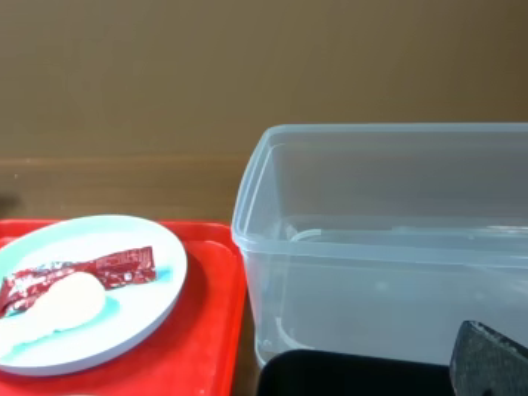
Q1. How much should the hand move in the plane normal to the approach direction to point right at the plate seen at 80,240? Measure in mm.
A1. 135 mm to the left; 178 mm down.

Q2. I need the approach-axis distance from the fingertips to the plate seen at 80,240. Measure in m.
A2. Approx. 0.31 m.

